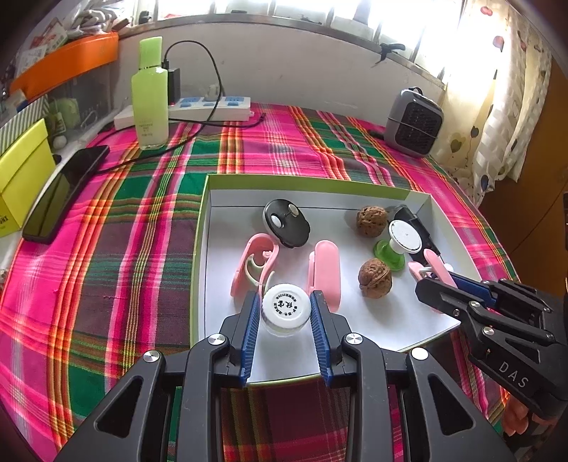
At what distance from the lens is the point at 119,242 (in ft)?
0.48

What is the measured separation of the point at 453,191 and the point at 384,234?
0.29m

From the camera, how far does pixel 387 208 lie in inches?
8.57

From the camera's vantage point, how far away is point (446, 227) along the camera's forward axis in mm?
190

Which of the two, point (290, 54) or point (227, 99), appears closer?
point (227, 99)

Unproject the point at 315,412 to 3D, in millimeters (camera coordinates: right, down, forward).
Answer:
(19, 102, 100)

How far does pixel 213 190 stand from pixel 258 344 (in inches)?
4.81

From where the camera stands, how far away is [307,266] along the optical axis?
0.538ft

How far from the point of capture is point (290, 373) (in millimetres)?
113

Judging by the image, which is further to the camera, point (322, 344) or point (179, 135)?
point (179, 135)

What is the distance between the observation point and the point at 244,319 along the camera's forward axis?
0.09 m

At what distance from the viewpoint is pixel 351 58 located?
1.278 feet

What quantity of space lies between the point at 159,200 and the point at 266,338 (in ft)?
0.51

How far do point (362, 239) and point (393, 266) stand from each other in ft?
0.12

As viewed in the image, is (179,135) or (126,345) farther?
(179,135)

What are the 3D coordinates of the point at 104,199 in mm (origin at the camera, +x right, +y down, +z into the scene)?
(-187, -44, 168)

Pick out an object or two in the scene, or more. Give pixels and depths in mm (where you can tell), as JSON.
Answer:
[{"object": "white power strip", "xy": [208, 106], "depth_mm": 295}, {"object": "white printed cap", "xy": [284, 306], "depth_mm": 111}, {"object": "dark phone", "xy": [64, 192]}, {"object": "green bottle", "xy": [150, 95], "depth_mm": 181}, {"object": "shallow white tray", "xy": [202, 227]}]

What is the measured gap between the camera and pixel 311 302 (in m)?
0.11
